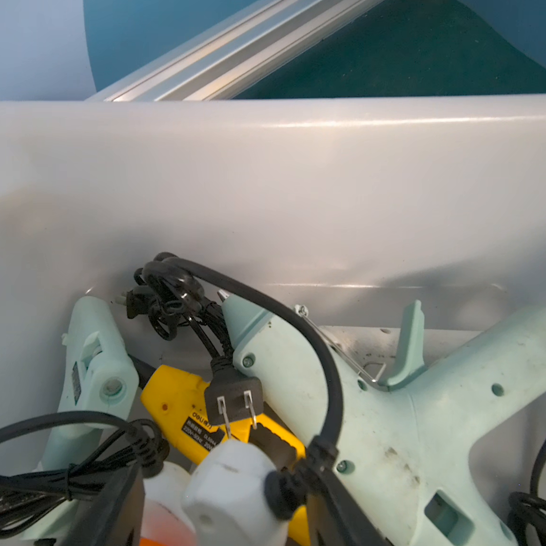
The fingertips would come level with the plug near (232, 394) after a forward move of 4.8 centimeters.
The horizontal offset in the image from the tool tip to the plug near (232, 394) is 0.2 centimeters right.
